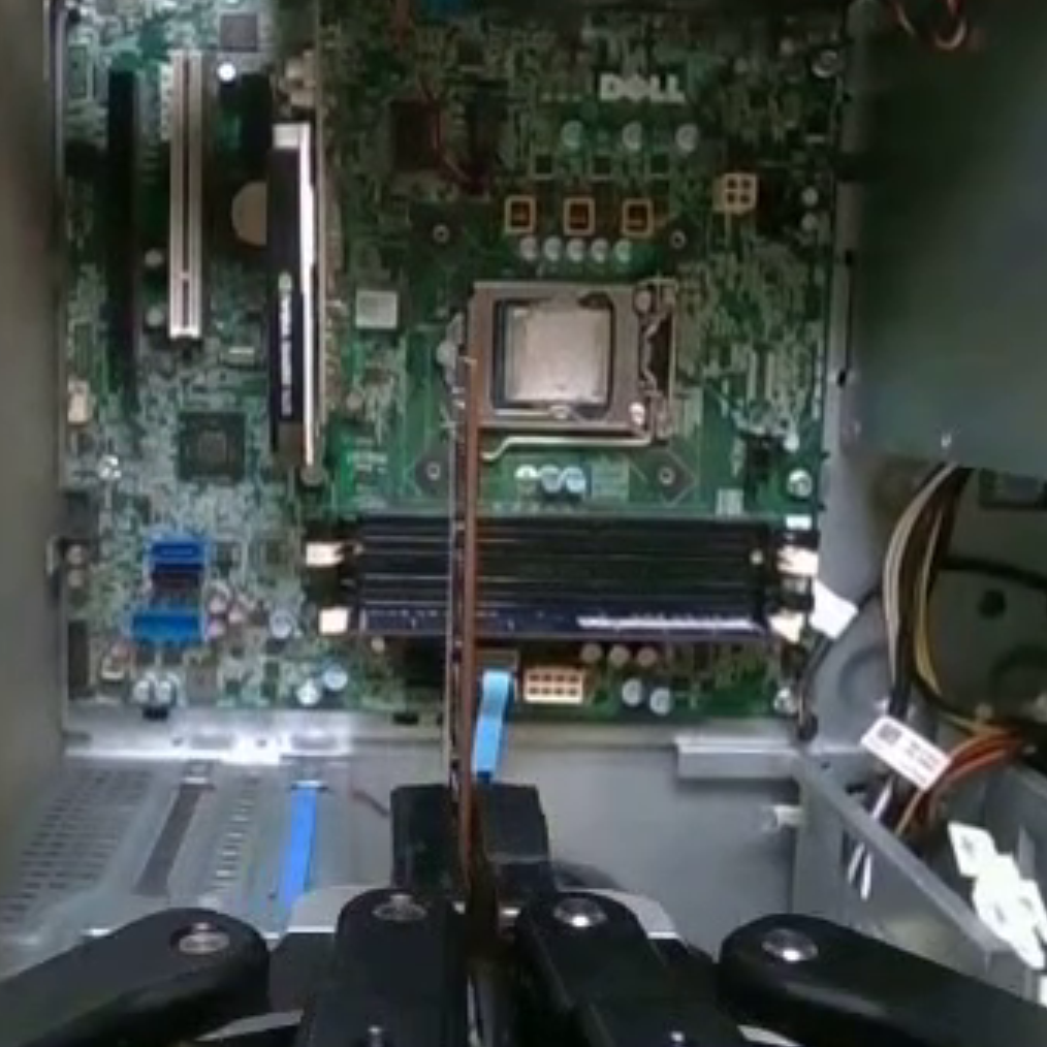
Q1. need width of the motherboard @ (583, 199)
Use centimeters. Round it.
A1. Just about 24 cm.

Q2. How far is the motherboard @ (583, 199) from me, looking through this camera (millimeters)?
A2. Around 378 mm.

